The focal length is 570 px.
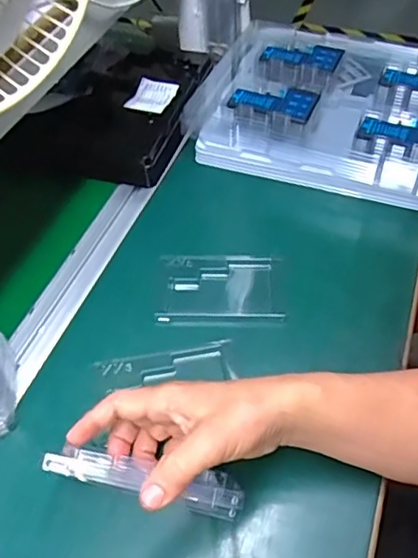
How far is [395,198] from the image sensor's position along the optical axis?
60.1 cm

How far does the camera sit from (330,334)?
0.519 meters

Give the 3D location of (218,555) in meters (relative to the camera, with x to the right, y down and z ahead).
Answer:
(0.007, 0.193, 0.413)

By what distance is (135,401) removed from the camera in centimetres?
40.0

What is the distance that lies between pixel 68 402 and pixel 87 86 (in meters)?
0.410

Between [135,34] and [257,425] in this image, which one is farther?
[135,34]

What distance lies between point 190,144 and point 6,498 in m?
0.409

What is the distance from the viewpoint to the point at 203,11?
73.2 centimetres

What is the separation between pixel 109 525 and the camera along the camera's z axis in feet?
1.401

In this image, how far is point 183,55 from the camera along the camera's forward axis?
2.461 ft

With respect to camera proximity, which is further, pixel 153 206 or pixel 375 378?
pixel 153 206

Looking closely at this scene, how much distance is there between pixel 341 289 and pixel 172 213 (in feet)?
0.666

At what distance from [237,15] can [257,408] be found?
59.3 centimetres

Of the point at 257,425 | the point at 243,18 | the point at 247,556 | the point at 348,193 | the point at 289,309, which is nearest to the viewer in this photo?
the point at 257,425

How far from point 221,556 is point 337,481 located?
99mm

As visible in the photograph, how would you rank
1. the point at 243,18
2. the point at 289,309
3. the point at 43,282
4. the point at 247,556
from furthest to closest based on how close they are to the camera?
1. the point at 43,282
2. the point at 243,18
3. the point at 289,309
4. the point at 247,556

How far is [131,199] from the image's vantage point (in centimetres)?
63.6

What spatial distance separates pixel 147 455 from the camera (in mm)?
437

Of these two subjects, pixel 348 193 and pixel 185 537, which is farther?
pixel 348 193

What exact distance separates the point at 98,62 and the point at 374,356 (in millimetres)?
483

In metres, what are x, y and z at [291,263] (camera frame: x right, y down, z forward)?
(0.085, -0.016, 0.577)

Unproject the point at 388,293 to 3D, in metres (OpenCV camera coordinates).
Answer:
(0.173, 0.013, 0.545)

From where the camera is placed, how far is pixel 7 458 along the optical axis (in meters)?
0.464
